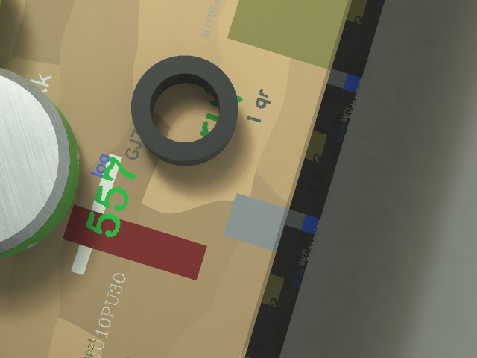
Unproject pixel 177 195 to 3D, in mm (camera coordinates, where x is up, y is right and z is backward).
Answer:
(-8, -29, -372)

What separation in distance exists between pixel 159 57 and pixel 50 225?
9.6 cm

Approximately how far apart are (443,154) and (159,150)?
0.325 metres

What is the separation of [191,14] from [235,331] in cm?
15.3

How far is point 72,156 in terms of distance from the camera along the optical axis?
349mm

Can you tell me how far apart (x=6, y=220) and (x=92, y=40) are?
10.0 cm

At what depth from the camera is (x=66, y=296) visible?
0.365 metres

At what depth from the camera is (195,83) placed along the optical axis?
0.376 meters

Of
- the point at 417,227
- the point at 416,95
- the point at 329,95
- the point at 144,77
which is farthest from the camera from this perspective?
the point at 329,95

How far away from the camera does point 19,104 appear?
0.339 meters

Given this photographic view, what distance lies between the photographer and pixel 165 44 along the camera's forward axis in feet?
1.247

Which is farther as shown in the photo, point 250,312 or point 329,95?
point 329,95

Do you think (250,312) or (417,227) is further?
(417,227)

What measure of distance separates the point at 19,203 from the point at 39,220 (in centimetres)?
1.1

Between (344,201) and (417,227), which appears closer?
(417,227)

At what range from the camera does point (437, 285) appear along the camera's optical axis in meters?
0.522

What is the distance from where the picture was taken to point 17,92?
1.114 feet

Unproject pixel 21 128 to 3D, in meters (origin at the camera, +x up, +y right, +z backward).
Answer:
(0.022, -0.093, -0.338)

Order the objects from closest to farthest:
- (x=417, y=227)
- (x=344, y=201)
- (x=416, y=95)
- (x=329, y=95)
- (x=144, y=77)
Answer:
(x=144, y=77), (x=417, y=227), (x=416, y=95), (x=344, y=201), (x=329, y=95)

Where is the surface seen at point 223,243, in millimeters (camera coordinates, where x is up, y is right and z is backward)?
(-30, -7, -371)

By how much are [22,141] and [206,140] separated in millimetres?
80

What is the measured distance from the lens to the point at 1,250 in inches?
13.20

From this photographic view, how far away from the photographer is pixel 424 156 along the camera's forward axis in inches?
26.60
